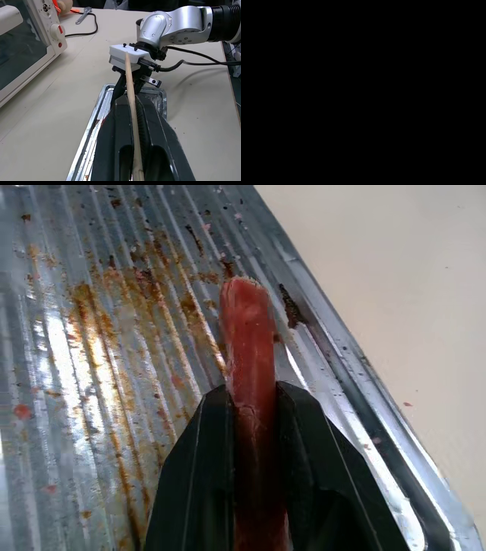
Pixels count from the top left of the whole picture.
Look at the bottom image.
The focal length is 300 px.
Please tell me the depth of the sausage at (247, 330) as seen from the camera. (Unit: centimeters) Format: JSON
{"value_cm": 9.9}

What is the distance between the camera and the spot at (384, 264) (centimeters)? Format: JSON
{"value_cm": 15.2}

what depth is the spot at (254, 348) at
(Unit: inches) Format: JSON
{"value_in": 3.8}

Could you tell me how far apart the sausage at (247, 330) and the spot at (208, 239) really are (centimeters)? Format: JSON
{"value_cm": 6.7}

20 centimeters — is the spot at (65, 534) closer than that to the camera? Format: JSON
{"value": true}

